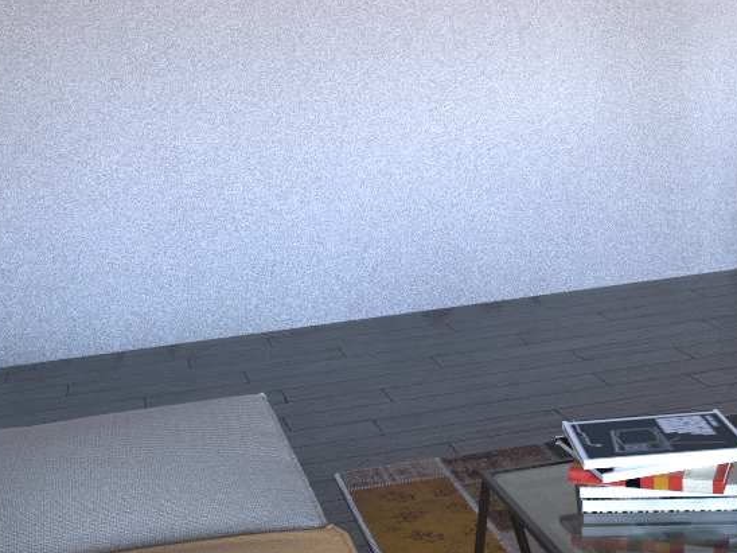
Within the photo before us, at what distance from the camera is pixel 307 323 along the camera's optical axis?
501cm

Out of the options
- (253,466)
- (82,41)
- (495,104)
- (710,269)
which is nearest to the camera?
(253,466)

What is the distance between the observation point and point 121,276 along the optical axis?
4802mm

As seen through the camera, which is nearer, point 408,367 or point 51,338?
point 408,367

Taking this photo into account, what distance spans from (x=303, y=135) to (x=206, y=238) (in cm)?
58

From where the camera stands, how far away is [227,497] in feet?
7.32

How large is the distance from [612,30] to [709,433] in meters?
3.35

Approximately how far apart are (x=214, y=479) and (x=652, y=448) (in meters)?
0.84

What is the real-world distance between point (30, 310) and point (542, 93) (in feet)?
7.51

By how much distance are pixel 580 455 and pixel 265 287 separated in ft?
10.2

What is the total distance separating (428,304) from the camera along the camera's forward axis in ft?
16.8

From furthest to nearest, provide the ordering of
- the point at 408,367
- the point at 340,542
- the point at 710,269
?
the point at 710,269, the point at 408,367, the point at 340,542

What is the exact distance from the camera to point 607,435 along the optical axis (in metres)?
2.03

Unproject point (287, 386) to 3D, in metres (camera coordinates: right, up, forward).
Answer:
(-0.29, -0.39, 4.18)

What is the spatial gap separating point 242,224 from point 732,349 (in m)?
1.94

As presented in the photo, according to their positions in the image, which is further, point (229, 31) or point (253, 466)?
point (229, 31)

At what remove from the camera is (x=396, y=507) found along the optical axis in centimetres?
303

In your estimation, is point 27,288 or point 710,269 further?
point 710,269

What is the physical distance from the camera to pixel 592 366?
4130 mm

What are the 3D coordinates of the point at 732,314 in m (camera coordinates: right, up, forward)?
(1.38, -0.15, 4.65)

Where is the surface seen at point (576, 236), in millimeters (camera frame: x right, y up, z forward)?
(886, 170, 5199)

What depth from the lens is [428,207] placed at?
16.5 ft

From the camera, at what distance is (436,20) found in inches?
193
